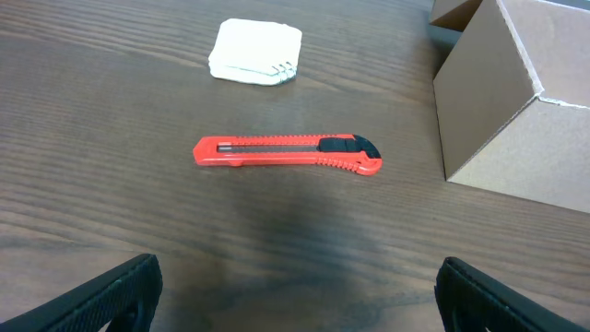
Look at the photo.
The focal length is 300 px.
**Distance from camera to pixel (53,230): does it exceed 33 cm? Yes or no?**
No

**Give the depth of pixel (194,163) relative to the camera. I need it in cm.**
Around 22.7 cm

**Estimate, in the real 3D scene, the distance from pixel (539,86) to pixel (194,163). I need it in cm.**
Around 23.3 cm

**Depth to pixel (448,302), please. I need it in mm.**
Around 89 mm

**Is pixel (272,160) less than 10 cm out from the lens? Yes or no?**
No

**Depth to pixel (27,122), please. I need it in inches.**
Around 8.9 in

